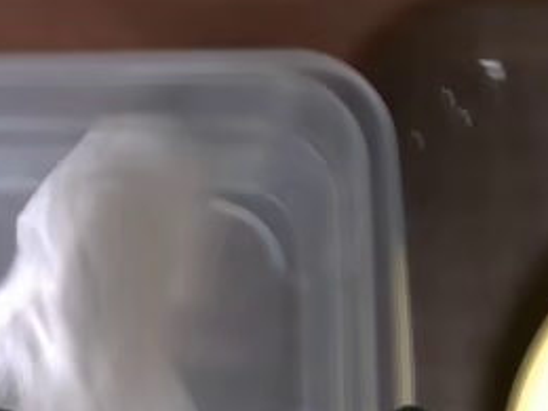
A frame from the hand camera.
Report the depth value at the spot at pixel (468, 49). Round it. Estimated at 10 in.
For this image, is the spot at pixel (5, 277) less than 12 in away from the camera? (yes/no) yes
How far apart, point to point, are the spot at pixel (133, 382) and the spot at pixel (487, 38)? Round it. I'd say 7 in.
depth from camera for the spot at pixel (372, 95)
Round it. The depth is 10 in.
